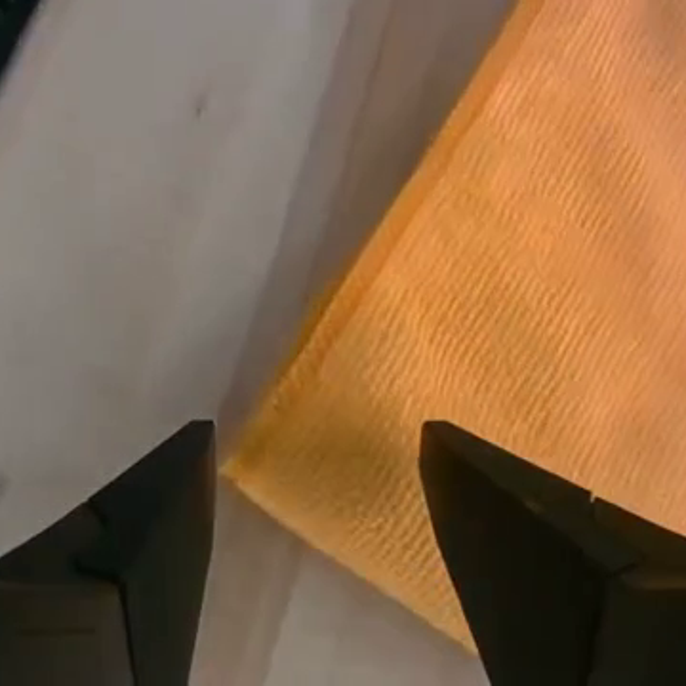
side shift to align with the yellow towel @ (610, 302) (millimeters; positive means right) = 67
wrist image vertical delta from the tool axis to the yellow towel (millimeters; use signs: + is up) = 15
remaining stroke from the gripper tips to the yellow towel (millimeters) = 40
